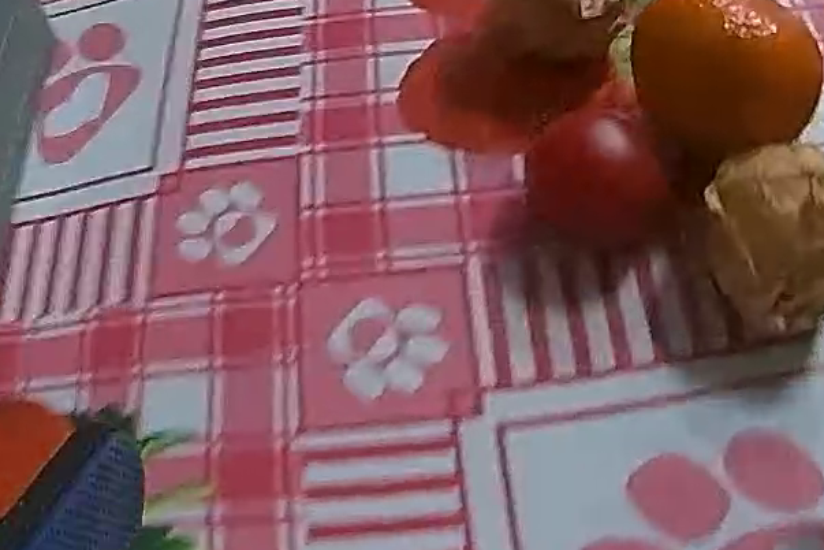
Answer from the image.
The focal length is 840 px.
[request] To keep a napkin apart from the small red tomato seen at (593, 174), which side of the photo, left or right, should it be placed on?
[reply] left
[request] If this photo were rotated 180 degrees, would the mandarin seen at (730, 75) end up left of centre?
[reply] yes
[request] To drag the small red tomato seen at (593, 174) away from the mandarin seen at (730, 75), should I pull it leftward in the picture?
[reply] yes
